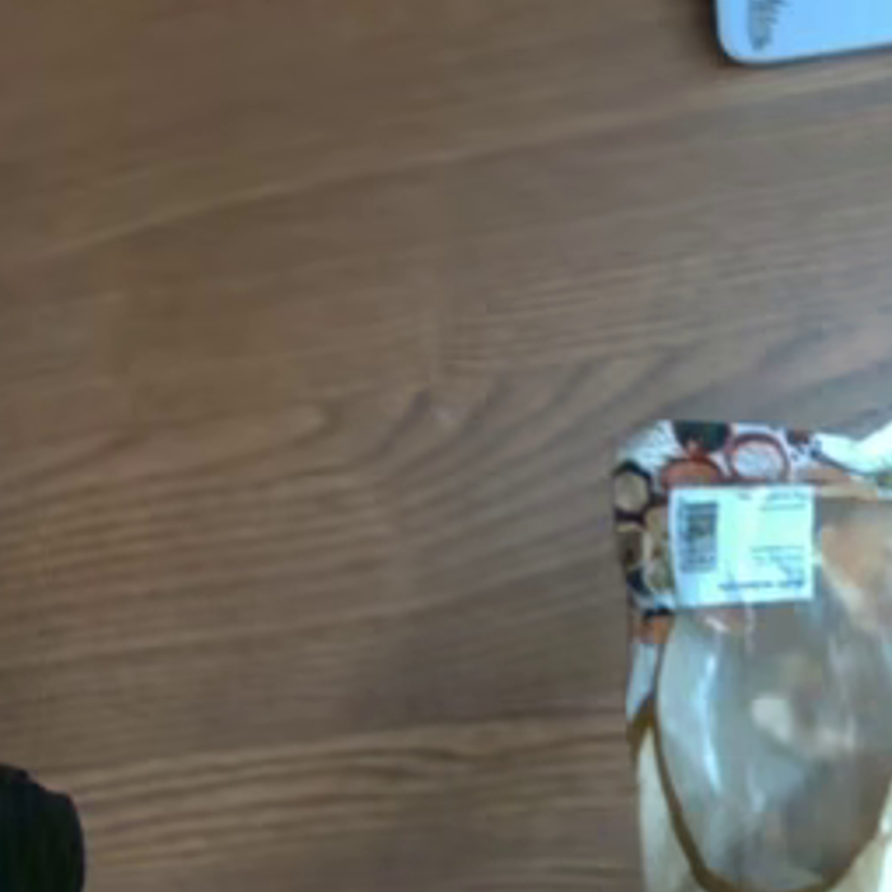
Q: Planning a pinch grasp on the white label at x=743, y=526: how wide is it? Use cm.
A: The white label at x=743, y=526: about 4.7 cm.
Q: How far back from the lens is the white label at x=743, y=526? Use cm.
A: About 37.2 cm from the camera.
